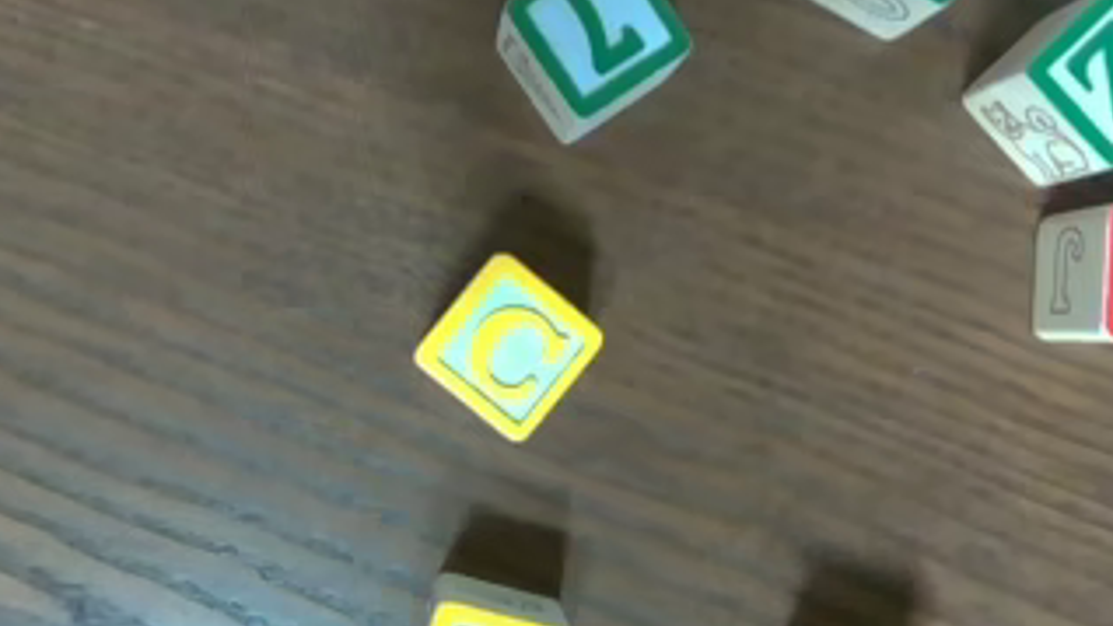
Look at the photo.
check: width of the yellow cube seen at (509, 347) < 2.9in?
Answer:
yes
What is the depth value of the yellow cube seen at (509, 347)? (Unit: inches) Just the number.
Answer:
9.4
